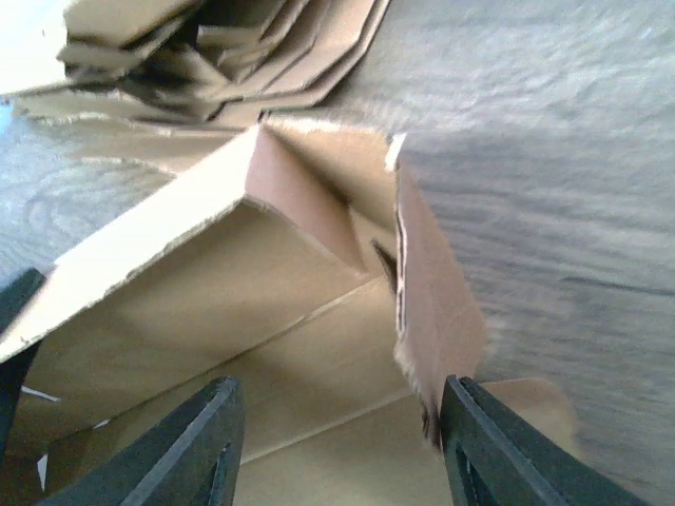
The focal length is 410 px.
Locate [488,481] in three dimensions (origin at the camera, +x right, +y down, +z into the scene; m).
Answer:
(0.027, 0.040, 0.071)

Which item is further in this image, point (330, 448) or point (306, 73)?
point (306, 73)

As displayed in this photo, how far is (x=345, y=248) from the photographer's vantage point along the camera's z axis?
0.130 m

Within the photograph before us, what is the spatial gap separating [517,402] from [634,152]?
0.350 feet

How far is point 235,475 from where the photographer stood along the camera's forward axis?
0.301ft

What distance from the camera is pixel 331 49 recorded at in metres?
0.263

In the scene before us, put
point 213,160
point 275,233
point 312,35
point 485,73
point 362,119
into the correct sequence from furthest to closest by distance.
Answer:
point 312,35, point 362,119, point 485,73, point 275,233, point 213,160

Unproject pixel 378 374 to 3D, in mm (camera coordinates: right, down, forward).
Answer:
(18, 50, 170)

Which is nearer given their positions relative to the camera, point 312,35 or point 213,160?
point 213,160

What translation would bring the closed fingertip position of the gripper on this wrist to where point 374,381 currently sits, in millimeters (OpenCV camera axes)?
(15, 18, 74)

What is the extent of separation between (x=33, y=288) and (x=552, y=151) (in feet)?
0.674

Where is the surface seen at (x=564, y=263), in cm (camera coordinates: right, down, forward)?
(8.6, 0.4, 15.4)

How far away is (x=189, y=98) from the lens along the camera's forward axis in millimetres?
300

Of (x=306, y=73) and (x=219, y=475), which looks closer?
(x=219, y=475)

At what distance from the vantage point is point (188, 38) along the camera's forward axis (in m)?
0.272

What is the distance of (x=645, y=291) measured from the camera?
13.8 centimetres

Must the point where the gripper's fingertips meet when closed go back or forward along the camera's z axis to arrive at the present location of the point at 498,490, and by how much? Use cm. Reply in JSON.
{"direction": "back", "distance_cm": 2.8}

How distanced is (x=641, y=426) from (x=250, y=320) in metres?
0.150

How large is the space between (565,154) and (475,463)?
143 millimetres

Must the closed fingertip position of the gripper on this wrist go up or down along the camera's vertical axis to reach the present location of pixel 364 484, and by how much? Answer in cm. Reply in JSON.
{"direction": "down", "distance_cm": 5.3}

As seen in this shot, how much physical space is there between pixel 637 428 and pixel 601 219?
0.239 ft

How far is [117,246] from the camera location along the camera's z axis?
0.119m

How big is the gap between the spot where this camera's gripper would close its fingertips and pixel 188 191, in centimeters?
7.0

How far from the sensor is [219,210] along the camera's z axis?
0.092 m

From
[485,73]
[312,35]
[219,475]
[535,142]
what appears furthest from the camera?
[312,35]

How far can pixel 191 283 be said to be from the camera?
16.3 centimetres

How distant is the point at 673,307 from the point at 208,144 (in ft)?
0.794
